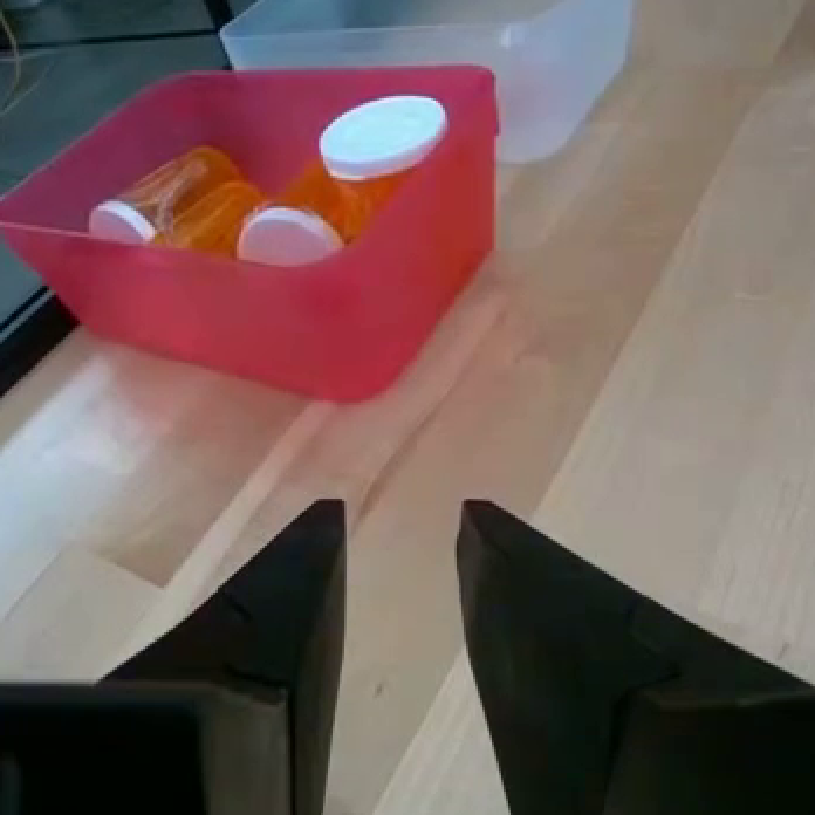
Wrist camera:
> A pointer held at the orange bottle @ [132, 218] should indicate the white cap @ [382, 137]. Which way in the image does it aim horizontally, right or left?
right
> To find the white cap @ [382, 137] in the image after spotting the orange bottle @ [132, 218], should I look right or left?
right
